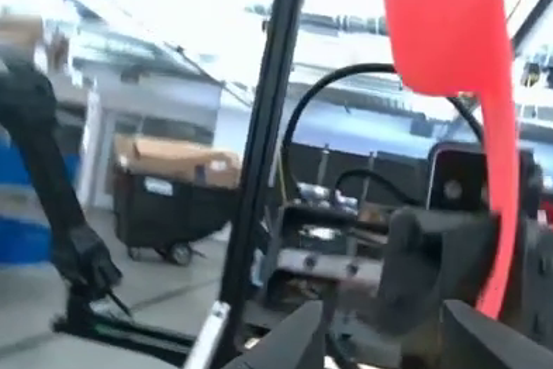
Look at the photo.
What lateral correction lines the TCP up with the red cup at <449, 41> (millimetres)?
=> Right by 22 millimetres.
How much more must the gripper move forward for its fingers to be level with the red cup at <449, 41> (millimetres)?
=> 49 millimetres.
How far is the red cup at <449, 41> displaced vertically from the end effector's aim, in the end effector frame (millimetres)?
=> Up by 63 millimetres.
